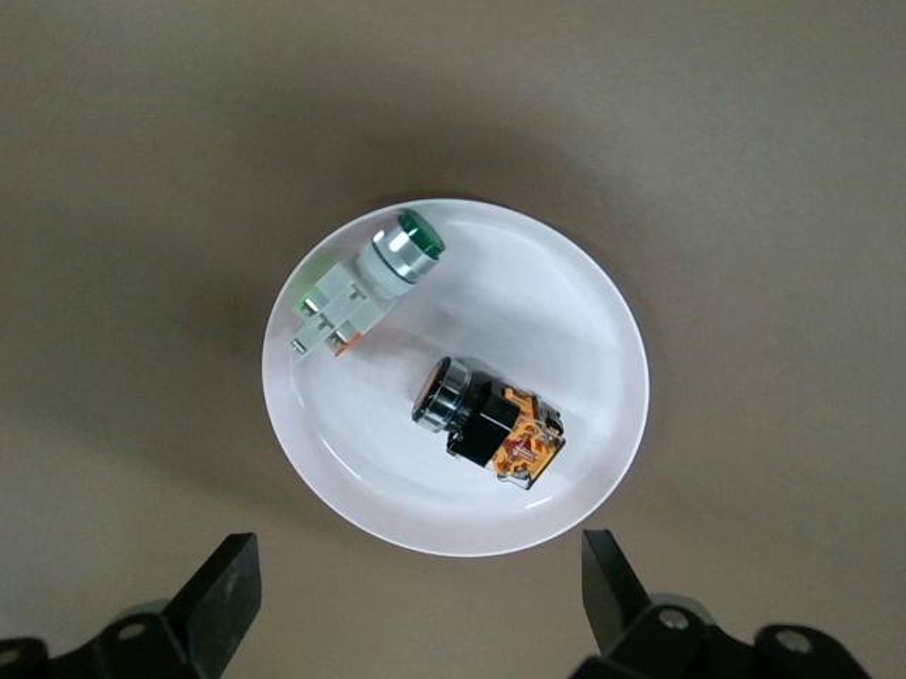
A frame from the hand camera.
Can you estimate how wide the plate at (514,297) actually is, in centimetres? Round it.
The breadth of the plate at (514,297) is about 18 cm.

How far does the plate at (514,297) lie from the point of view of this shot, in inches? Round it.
The camera sees the plate at (514,297) at a depth of 10 in.

